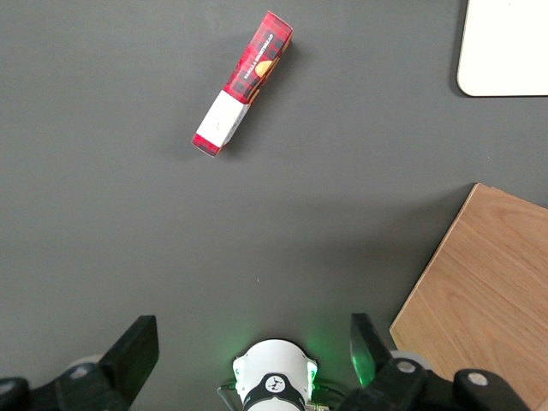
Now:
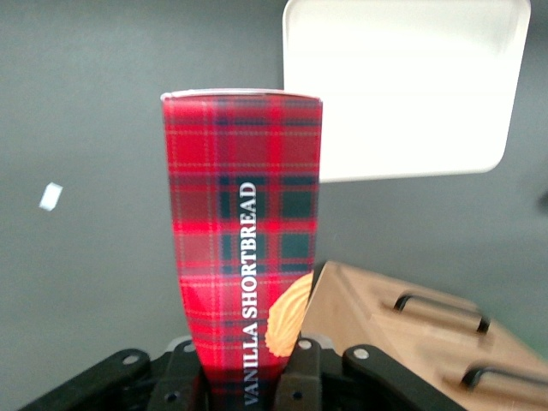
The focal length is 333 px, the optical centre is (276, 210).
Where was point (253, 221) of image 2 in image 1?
out of view
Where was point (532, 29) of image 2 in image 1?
out of view
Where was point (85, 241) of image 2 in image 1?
[265, 140]
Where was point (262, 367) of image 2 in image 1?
moved
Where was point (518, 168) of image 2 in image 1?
out of view
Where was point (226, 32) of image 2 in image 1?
out of view
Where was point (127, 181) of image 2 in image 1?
[311, 84]
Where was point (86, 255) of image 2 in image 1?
[264, 154]
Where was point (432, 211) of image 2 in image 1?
out of view
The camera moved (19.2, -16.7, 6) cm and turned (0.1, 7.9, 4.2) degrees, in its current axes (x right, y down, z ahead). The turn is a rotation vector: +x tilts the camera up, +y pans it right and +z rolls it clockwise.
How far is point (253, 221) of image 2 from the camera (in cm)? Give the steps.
In image 1: out of view, so can't triangulate
Depth by eye ≈ 8.4 cm
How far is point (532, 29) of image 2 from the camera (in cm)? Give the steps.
In image 1: out of view, so can't triangulate
Depth by eye ≈ 51.0 cm
